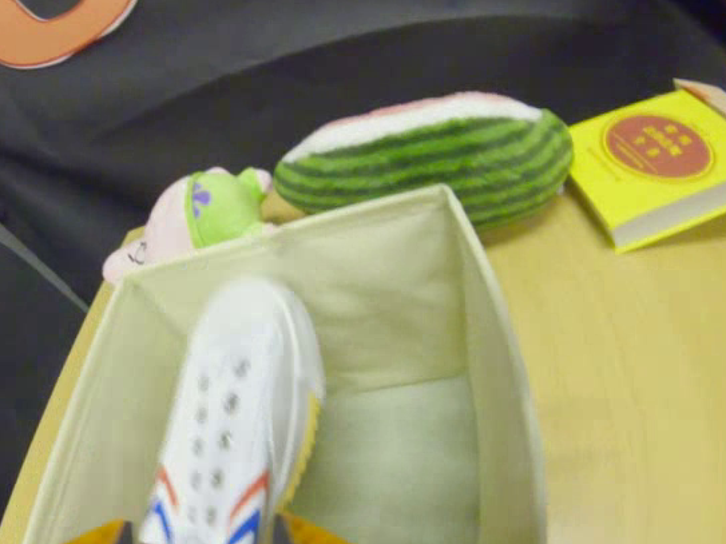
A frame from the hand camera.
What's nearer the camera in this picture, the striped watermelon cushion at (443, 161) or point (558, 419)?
point (558, 419)
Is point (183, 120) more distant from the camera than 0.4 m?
yes
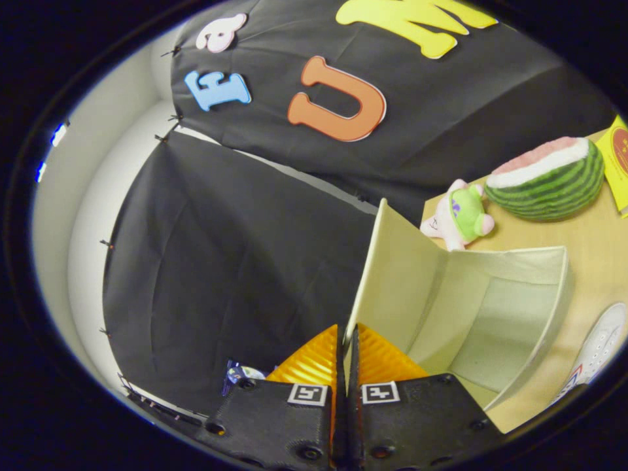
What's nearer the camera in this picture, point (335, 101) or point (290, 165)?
point (335, 101)
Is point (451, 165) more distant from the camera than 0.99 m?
no
